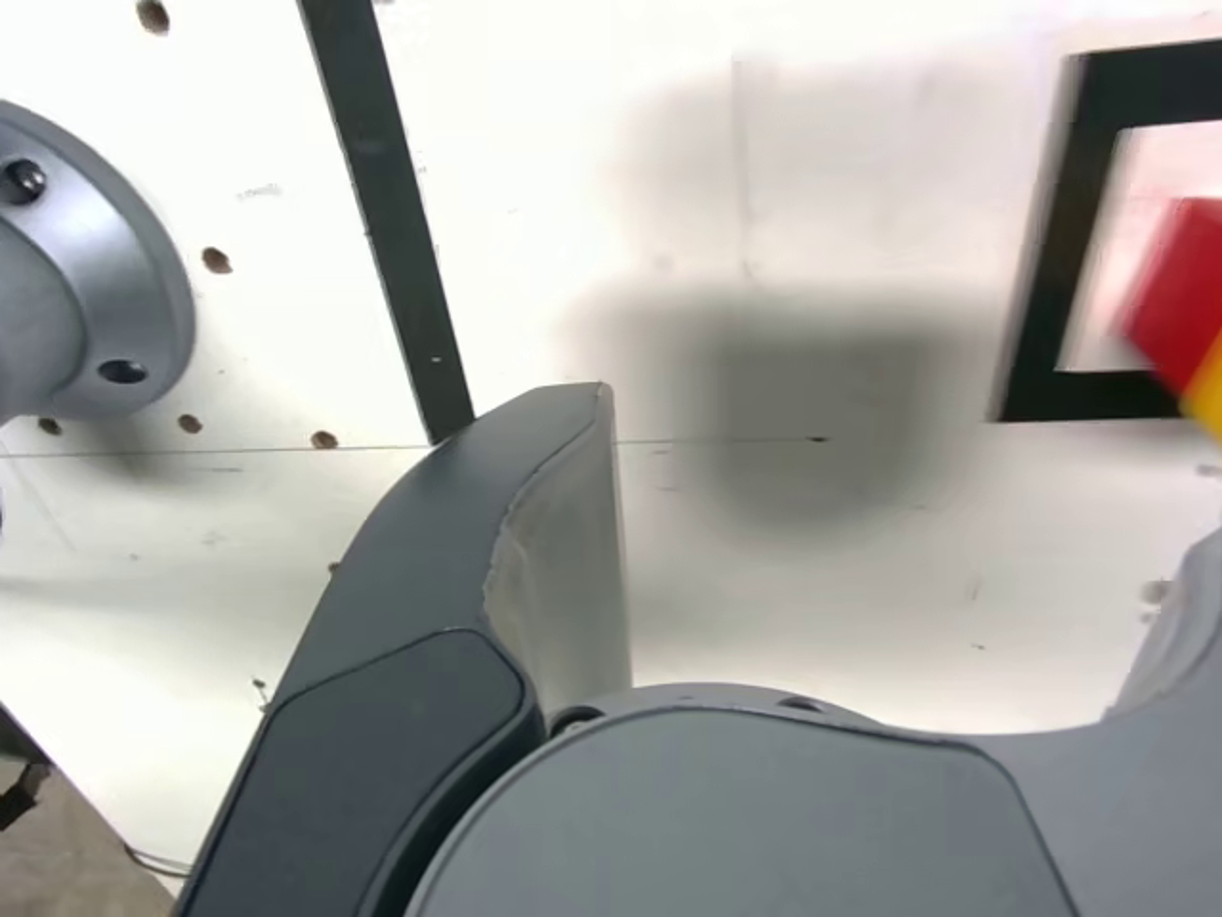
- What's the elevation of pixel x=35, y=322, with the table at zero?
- roughly 37 millimetres
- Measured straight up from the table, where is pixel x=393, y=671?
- roughly 169 millimetres
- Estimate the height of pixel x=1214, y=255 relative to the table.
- roughly 22 millimetres
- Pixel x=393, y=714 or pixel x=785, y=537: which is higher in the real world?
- pixel x=393, y=714
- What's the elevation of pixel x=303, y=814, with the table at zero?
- roughly 183 millimetres
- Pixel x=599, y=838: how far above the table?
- roughly 186 millimetres
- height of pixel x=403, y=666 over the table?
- roughly 169 millimetres
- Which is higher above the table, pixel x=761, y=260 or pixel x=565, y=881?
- pixel x=565, y=881
